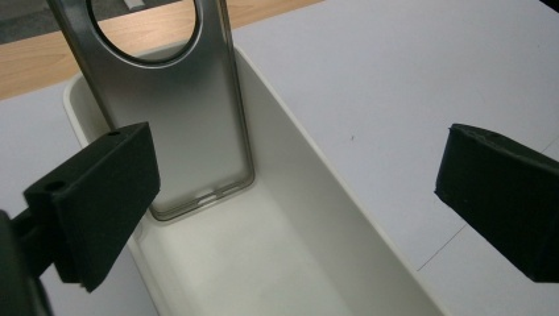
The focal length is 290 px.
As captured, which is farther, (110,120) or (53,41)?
(53,41)

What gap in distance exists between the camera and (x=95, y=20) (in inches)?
5.37

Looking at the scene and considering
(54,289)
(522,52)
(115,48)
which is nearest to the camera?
(115,48)

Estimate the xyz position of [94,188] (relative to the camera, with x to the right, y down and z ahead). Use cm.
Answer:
(-4.1, 0.7, 6.2)

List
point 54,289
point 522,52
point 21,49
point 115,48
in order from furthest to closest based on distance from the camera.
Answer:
point 522,52
point 21,49
point 54,289
point 115,48

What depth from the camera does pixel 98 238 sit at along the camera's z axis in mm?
63

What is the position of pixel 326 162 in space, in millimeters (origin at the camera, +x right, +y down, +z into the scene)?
(23, 2, 142)

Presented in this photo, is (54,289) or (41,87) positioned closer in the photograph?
(54,289)

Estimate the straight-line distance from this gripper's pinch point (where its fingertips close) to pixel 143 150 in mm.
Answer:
51

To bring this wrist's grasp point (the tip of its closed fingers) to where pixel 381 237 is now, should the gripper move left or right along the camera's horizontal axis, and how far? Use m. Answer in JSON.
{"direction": "right", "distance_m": 0.041}

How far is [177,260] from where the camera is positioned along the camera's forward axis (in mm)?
194

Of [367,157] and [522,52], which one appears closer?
[367,157]

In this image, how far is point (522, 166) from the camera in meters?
0.066

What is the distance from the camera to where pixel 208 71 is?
0.173 metres

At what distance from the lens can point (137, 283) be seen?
186 mm

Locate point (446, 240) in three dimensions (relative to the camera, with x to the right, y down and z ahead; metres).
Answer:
(0.137, 0.067, 0.233)

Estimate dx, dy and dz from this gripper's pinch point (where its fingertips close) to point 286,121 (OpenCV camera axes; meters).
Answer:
(-0.001, -0.015, 0.049)

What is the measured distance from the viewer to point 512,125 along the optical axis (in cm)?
31.1

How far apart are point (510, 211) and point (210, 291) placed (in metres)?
0.174

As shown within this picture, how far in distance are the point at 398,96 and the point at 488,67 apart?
151 mm

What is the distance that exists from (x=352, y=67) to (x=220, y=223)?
0.730ft

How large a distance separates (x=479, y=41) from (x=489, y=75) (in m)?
0.065

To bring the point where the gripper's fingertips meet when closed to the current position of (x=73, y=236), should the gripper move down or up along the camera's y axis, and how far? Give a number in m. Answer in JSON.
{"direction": "down", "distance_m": 0.020}

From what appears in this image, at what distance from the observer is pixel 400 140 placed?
0.913ft

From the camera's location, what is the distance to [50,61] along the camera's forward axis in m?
0.290

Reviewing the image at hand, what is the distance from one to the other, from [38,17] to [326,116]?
4.717ft

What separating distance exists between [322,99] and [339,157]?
6.7 cm
